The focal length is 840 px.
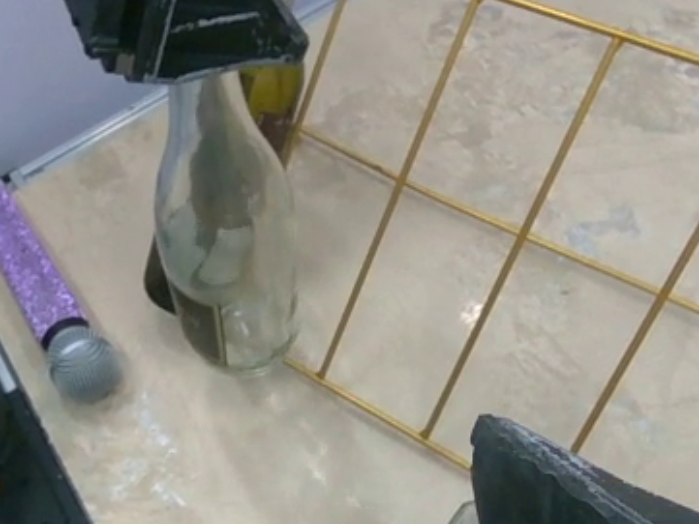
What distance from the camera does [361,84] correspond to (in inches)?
30.84

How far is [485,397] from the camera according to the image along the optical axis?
1.966 feet

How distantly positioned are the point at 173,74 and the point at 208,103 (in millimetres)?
70

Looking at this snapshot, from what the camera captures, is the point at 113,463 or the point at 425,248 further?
the point at 425,248

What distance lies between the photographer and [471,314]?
2.092 ft

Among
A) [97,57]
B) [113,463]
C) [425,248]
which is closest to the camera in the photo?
[97,57]

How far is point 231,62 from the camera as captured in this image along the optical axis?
34.3 cm

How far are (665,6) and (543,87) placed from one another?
0.464 ft

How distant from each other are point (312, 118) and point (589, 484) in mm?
671

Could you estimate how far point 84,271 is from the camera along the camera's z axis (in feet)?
2.26

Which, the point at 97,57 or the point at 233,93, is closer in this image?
the point at 97,57

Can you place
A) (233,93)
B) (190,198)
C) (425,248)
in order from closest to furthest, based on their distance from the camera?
(233,93)
(190,198)
(425,248)

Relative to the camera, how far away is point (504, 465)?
13.5cm

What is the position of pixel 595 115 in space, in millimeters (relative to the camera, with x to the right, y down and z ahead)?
(198, -119, 738)

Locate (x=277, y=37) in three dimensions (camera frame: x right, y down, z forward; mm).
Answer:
(-31, -91, 352)

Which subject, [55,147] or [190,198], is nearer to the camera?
[190,198]

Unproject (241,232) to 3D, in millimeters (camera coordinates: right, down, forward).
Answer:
(-59, -15, 449)

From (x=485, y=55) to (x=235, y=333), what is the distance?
407 mm

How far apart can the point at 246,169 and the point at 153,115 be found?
39.2cm

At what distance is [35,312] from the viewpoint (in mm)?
627

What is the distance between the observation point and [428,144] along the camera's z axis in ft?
2.41

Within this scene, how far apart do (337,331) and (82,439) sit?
20.8 cm

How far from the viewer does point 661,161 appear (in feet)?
2.31
